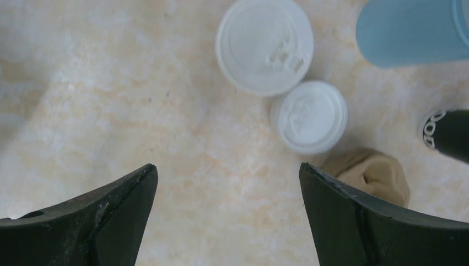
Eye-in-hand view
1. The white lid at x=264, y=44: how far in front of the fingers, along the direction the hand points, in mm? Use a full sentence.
Looking down the gripper's axis, the fingertips are behind the white lid at x=264, y=44 by 115 millimeters.
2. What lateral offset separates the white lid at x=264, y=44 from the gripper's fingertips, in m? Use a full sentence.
Relative to the jaws, the side-to-side position of the white lid at x=264, y=44 is 0.031 meters to the right.
